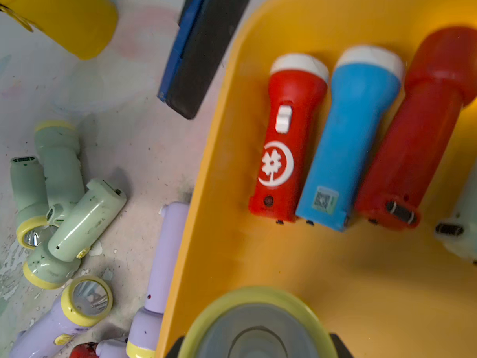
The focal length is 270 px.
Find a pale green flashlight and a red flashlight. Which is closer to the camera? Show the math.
Pale green flashlight: at (52, 263), depth ≈ 28.0 cm
Red flashlight: at (455, 56), depth ≈ 16.1 cm
Depths: 16.1 < 28.0
Closer to the camera: red flashlight
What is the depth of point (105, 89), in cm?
36.5
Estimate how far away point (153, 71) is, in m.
0.333
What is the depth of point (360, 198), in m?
0.176
